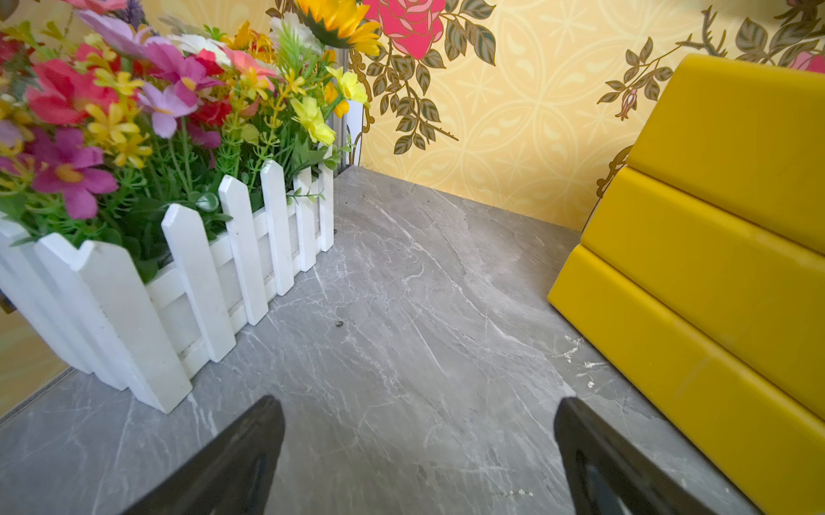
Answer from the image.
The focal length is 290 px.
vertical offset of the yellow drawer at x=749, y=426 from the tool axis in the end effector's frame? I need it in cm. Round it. down 10cm
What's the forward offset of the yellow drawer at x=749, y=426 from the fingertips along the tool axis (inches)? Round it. 2in
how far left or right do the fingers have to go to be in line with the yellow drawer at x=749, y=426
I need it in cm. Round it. right 22cm
